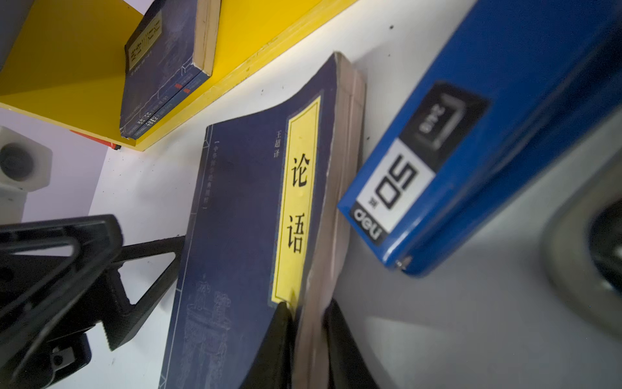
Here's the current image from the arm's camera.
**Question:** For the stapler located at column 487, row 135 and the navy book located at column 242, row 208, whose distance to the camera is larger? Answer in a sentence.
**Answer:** I think the navy book.

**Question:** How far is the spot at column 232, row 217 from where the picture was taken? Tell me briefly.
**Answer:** 135 mm, roughly.

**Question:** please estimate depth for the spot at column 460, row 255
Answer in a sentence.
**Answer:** The depth is 68 mm.

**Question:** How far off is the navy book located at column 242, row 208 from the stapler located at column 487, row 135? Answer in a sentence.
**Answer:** It comes to 116 mm.

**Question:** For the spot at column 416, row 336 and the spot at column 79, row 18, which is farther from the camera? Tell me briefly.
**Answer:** The spot at column 79, row 18.

